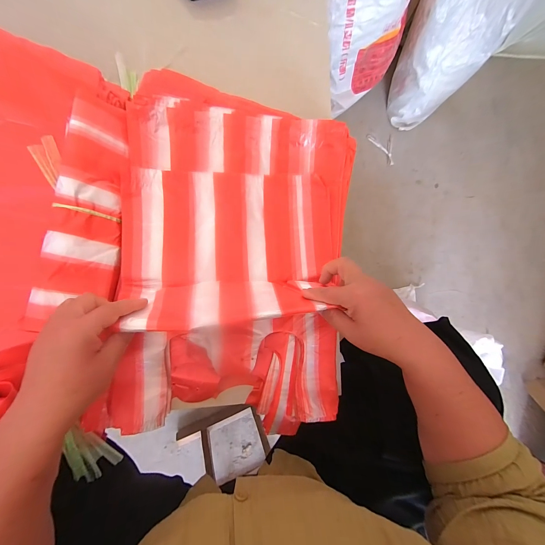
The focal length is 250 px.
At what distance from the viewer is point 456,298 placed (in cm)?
93.2

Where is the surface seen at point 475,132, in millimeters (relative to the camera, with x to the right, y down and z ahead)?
(820, -564, 1000)

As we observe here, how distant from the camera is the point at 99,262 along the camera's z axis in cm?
33.4

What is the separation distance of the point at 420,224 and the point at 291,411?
88.1cm

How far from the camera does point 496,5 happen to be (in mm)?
638

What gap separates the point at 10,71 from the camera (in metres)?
0.308

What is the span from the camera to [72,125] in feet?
1.031

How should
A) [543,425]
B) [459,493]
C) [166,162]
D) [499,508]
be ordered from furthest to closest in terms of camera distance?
[543,425], [166,162], [459,493], [499,508]

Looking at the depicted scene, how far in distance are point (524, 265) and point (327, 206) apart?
113.1 centimetres

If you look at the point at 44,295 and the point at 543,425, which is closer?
the point at 44,295

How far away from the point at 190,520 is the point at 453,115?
137.3 cm

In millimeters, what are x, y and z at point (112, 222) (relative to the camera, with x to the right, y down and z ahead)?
(-222, -69, 343)

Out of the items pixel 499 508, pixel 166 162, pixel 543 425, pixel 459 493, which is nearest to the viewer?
pixel 499 508

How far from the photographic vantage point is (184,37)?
1.378 feet

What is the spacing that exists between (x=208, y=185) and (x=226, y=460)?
81.5 cm

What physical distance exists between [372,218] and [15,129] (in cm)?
95.1

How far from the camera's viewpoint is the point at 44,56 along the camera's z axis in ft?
1.036

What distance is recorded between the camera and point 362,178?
948 millimetres

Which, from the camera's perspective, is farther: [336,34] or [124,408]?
[336,34]

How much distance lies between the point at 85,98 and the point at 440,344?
0.536 meters

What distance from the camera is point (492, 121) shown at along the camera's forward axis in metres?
1.021

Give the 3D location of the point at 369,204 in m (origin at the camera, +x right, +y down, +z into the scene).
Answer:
(0.373, -0.261, 0.952)

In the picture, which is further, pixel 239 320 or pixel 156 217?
pixel 156 217
